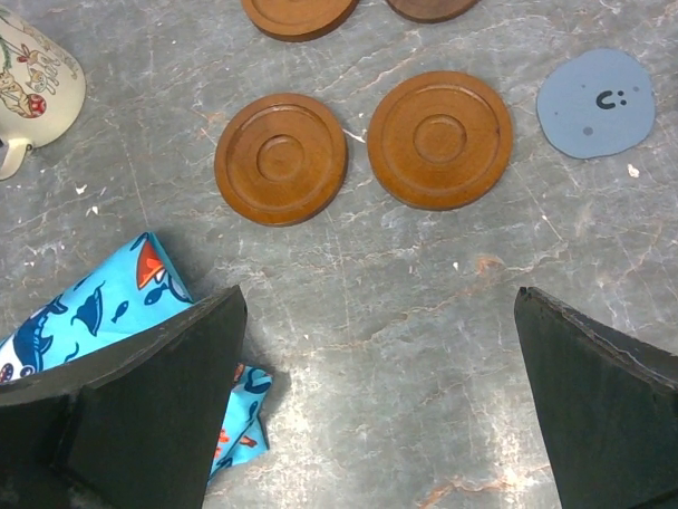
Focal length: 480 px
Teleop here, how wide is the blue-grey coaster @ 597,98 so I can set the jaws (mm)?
82 millimeters

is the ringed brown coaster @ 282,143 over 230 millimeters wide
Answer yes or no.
No

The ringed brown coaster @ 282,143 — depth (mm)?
388 millimeters

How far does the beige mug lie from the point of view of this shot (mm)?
366 millimeters

